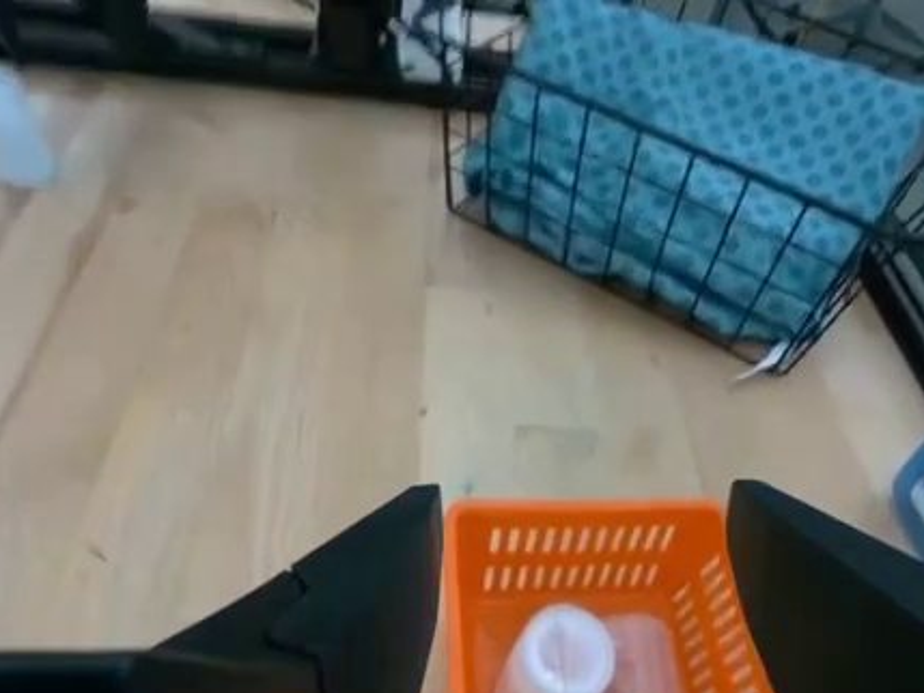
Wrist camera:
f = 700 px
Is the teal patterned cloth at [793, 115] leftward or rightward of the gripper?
right

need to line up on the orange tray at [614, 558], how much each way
3.0 cm to the right and 10.7 cm down

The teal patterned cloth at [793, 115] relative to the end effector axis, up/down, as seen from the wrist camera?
6.6 cm up

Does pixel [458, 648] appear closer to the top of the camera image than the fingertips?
no

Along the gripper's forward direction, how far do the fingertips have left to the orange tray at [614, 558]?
~14.6 cm

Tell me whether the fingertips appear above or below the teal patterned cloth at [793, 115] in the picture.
below

